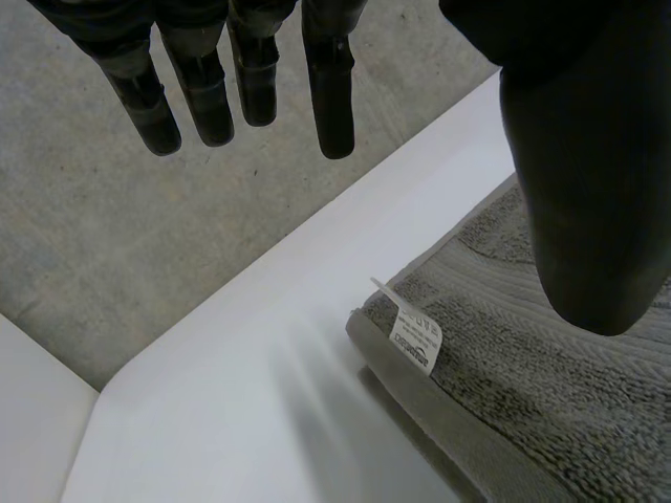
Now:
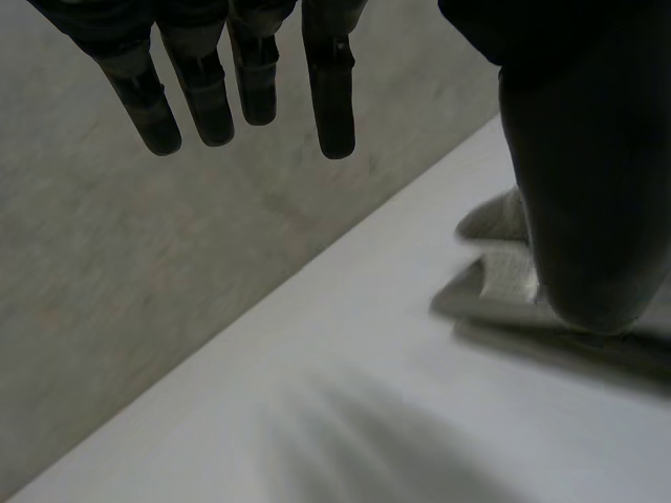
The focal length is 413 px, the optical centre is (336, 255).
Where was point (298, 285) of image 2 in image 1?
[403, 159]
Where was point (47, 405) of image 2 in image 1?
[175, 265]
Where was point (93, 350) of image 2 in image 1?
[210, 217]
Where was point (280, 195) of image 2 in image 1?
[384, 64]
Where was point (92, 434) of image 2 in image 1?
[214, 294]
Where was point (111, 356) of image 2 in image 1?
[226, 224]
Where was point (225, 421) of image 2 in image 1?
[352, 272]
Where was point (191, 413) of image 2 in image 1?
[312, 270]
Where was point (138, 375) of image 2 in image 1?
[251, 244]
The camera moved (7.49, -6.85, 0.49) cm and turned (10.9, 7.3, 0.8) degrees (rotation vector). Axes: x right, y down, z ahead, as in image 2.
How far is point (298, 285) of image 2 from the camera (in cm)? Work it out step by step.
Same point in image 1: (403, 159)
Lens distortion: small
With the camera's turn undone = (403, 159) rotated by (-10.9, -7.3, -0.8) degrees = (348, 239)
Parallax in x = 348 - 298 = 50 px
Pixels from centre = 348 - 336 = 12 px
Depth = (focal length × move right - pixels from centre × move ahead) / parallax = (413 × 7.49 - 12 × 0.49) / 50 = (3093.37 - 5.88) / 50 = 3087.49 / 50 = 61.7 cm
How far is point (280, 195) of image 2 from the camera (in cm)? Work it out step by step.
Same point in image 1: (384, 64)
Lens distortion: small
With the camera's turn undone = (384, 64) rotated by (-10.9, -7.3, -0.8) degrees = (328, 153)
Parallax in x = 328 - 280 = 48 px
Pixels from centre = 328 - 336 = -8 px
Depth = (focal length × move right - pixels from centre × move ahead) / parallax = (413 × 7.49 - (-8) × 0.49) / 48 = (3093.37 - (-3.92)) / 48 = 3097.29 / 48 = 64.5 cm
